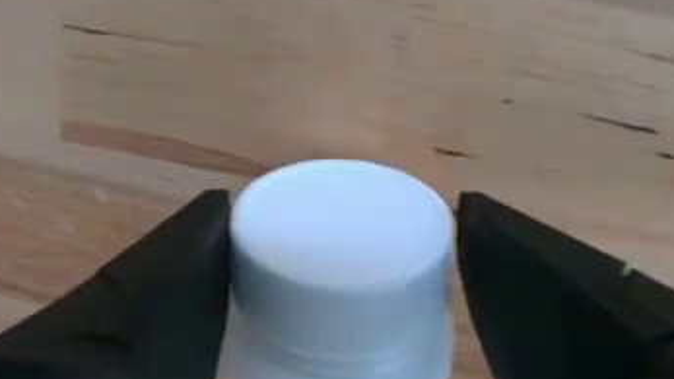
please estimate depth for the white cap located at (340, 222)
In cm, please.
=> Approx. 9.8 cm
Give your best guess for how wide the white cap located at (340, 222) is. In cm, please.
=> Approx. 3.2 cm
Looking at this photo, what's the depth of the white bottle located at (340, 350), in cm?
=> Approx. 9.0 cm
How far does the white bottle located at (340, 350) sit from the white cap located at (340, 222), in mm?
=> Approx. 19 mm
